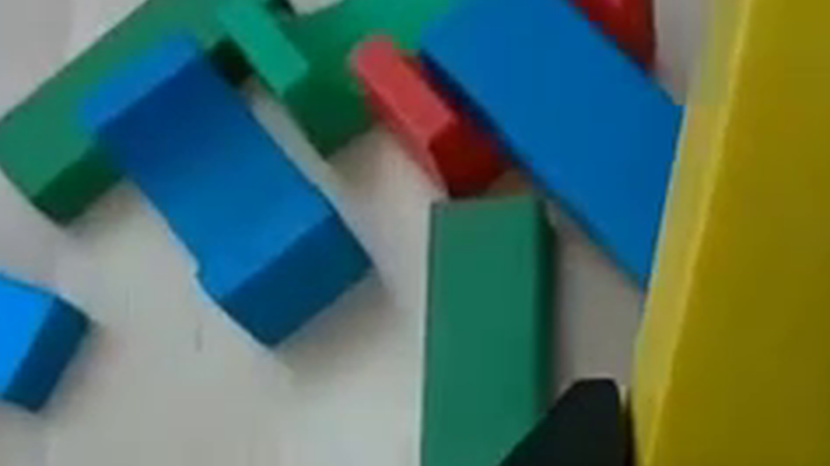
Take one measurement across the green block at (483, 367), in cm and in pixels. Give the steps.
Physical span ≈ 2.5 cm
Edge pixels: (423, 365), (549, 370)
Apparent span = √((549 - 423)² + (370 - 365)²) = 126 px
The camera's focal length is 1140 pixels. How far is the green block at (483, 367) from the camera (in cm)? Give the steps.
Distance = focal length × physical span / apparent span = 1140 × 2.5 / 126 = 22.6 cm
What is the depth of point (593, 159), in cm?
23.2
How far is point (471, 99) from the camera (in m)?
0.24
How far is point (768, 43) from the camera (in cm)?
7.5
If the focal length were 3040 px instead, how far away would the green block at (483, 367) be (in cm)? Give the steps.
Distance = focal length × physical span / apparent span = 3040 × 2.5 / 126 = 60.3 cm
